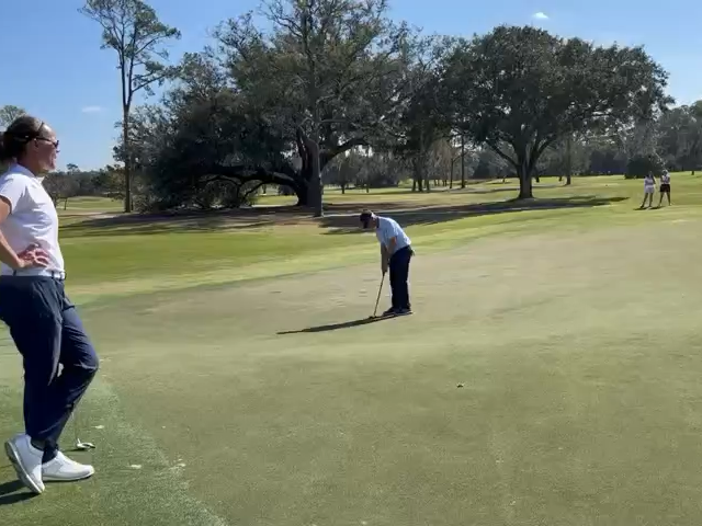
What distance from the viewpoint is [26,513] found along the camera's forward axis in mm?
4618

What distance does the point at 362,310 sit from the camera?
1381cm

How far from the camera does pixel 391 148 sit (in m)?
63.8

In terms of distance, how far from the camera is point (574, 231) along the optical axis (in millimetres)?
26439

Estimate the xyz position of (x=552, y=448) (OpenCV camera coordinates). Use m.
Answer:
(1.41, 1.30, 5.33)

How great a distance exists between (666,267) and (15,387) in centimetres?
1258

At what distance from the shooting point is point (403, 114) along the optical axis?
197ft

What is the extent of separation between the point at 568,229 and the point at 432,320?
16924 millimetres

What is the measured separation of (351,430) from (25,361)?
2.36 meters

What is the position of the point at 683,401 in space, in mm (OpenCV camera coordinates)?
(2745, 1145, 6219)

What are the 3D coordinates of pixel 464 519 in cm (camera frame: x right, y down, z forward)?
(65, 147, 437)

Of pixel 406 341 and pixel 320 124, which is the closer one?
pixel 406 341

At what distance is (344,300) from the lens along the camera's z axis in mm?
15113

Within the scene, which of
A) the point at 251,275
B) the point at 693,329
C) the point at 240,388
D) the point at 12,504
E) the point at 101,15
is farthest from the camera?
the point at 101,15

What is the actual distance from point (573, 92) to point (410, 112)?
40.9ft

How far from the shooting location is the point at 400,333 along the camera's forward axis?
36.0 ft

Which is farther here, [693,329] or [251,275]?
[251,275]

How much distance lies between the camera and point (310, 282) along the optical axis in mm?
18310

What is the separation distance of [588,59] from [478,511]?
5837cm

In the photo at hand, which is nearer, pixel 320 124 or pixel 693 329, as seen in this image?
pixel 693 329

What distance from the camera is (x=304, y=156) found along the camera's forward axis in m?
67.0

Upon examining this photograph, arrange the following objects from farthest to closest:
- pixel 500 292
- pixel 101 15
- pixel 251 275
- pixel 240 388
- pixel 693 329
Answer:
pixel 101 15
pixel 251 275
pixel 500 292
pixel 693 329
pixel 240 388

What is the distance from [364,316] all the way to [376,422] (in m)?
7.11
